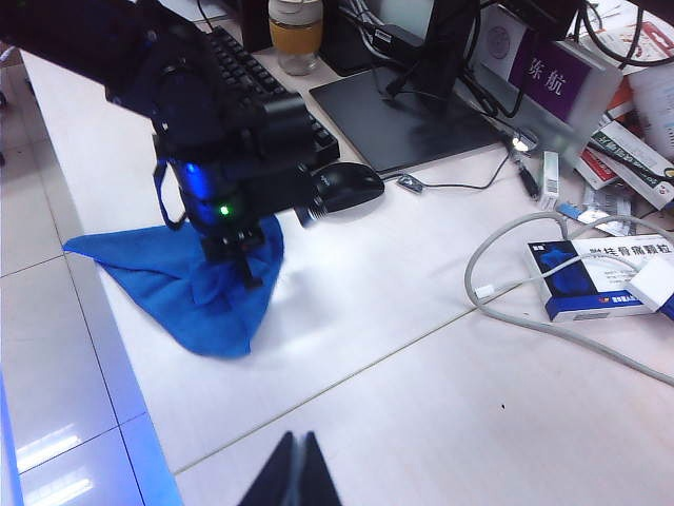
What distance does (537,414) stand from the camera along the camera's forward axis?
1.498 feet

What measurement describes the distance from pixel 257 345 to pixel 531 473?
279mm

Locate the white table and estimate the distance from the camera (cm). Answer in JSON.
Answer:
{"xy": [421, 348], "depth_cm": 49.5}

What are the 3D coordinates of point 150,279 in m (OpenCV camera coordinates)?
(-0.207, 0.030, 0.514)

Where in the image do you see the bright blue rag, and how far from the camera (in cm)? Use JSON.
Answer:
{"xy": [200, 285], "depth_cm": 50.1}

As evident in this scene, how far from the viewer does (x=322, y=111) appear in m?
0.742

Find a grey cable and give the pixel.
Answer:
(470, 273)

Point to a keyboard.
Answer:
(252,75)

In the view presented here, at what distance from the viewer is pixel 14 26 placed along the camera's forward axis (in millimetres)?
263

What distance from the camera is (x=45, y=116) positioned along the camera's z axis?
2.303 ft

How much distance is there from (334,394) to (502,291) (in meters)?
0.228

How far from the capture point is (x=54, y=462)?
3.557ft

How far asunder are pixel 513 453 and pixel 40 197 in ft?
5.549

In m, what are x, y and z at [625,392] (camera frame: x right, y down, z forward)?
(0.279, 0.139, 0.475)

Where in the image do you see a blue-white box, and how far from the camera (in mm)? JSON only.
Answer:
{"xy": [590, 278], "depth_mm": 534}

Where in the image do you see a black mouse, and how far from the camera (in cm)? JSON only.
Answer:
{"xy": [348, 186], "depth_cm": 60.1}

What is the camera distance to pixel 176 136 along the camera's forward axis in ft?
1.108

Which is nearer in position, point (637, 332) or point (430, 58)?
point (637, 332)

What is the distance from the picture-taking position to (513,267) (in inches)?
22.45

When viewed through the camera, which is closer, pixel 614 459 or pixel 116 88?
pixel 116 88

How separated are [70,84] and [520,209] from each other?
0.702 meters

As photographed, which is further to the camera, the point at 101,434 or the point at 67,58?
the point at 101,434

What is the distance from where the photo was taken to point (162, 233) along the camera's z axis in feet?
1.819
